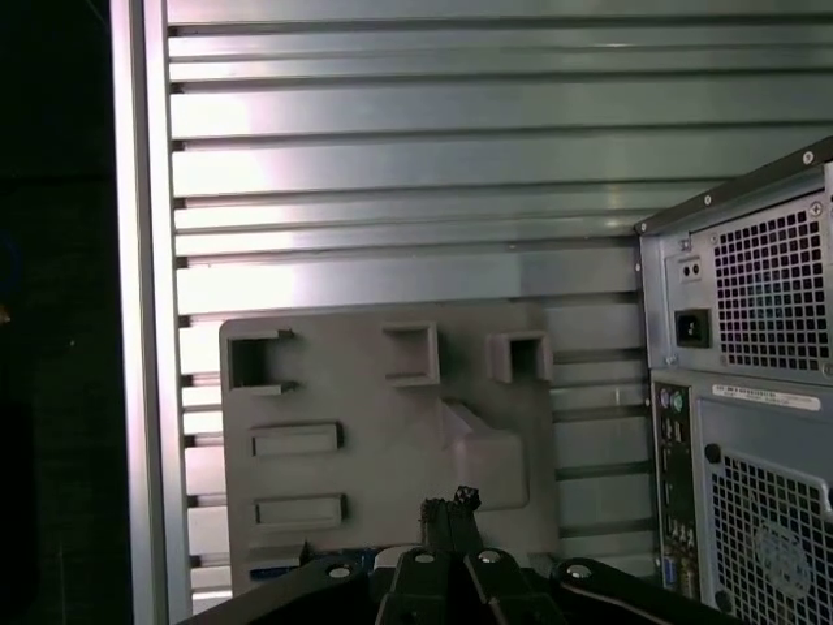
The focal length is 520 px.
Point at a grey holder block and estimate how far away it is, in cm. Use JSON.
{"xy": [518, 348], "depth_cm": 33.6}
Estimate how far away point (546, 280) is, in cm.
35.6
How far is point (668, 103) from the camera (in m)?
0.365
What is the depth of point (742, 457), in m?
0.259
